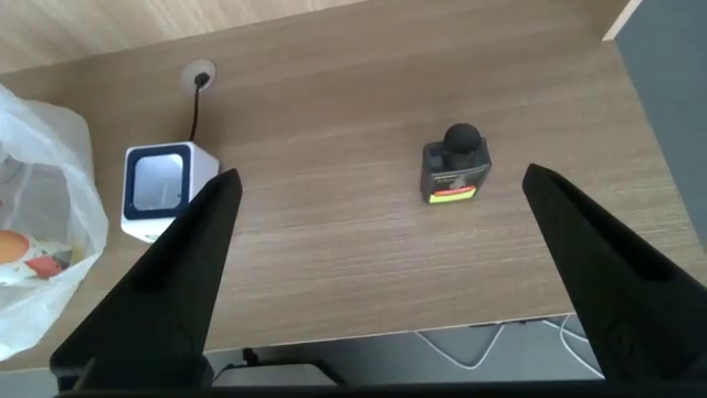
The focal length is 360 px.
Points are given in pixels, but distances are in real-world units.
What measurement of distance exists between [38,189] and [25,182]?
0.080ft

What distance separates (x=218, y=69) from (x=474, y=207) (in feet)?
1.401

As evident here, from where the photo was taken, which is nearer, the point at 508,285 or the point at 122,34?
the point at 508,285

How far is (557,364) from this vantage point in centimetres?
98.0

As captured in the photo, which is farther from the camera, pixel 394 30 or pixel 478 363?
pixel 478 363

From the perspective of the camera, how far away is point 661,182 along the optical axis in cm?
42.1

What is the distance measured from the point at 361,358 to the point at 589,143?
84.1 centimetres

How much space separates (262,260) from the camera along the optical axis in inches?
17.54

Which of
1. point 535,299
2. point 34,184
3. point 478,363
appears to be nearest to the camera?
point 535,299

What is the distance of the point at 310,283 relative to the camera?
0.430 meters

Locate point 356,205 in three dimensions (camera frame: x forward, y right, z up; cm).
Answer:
(45.6, 0.5, -0.9)

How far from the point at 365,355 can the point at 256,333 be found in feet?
2.324

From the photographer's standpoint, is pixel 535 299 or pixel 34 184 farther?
pixel 34 184

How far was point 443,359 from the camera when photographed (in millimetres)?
1016

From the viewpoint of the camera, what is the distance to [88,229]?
455mm

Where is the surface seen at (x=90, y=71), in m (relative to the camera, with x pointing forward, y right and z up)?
(0.573, -0.420, 0.203)

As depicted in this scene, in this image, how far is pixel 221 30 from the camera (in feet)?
1.820

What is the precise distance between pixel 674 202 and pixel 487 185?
20.8 cm

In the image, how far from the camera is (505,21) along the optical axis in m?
0.521

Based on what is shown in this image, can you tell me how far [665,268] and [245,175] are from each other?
46.5 centimetres

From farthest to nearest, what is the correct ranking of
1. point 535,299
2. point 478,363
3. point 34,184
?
point 478,363 → point 34,184 → point 535,299

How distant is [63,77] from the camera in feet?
1.888

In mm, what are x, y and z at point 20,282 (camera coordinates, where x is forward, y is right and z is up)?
(419, -388, -99)
